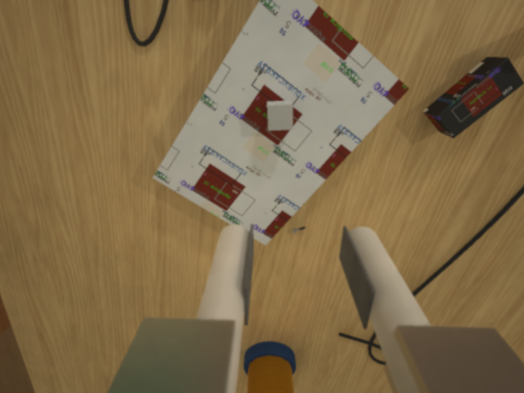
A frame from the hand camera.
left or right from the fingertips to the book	left
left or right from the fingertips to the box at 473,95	right
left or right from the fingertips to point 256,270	left
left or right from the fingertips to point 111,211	left
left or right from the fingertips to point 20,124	left
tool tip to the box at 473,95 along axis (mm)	197
